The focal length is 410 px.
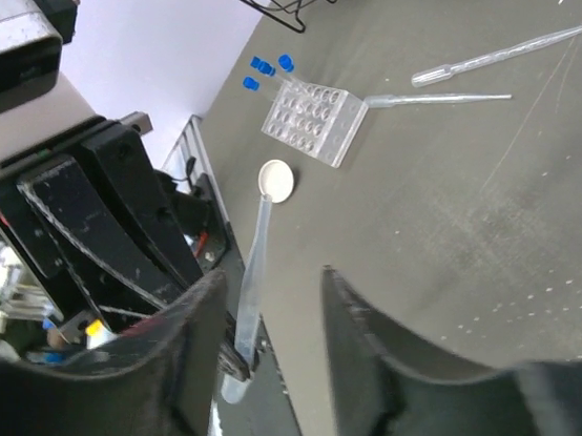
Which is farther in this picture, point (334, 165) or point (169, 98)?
point (169, 98)

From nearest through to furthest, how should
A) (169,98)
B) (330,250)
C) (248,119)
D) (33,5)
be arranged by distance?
(33,5)
(330,250)
(248,119)
(169,98)

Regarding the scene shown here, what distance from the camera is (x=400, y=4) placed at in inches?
17.50

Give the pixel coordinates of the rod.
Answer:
(250, 293)

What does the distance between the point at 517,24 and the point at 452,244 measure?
0.597 feet

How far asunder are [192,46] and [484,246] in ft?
2.219

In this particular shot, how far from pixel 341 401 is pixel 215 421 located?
445 millimetres

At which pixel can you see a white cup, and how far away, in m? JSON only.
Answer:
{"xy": [276, 180], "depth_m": 0.514}

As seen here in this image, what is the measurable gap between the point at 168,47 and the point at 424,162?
598mm

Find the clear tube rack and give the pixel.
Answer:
(313,123)

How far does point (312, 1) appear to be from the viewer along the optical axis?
0.599 meters

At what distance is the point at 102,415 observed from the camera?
1.88 inches

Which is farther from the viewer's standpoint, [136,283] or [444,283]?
[444,283]

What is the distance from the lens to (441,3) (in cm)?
39.8

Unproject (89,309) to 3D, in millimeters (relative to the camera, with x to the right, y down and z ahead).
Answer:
(-104, 47, 210)

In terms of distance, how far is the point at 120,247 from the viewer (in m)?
0.172

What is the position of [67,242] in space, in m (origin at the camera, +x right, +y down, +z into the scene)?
(-0.096, 0.010, 0.174)

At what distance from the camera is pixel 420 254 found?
1.103 feet

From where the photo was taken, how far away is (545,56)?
0.988 ft

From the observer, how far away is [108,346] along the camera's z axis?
82 mm
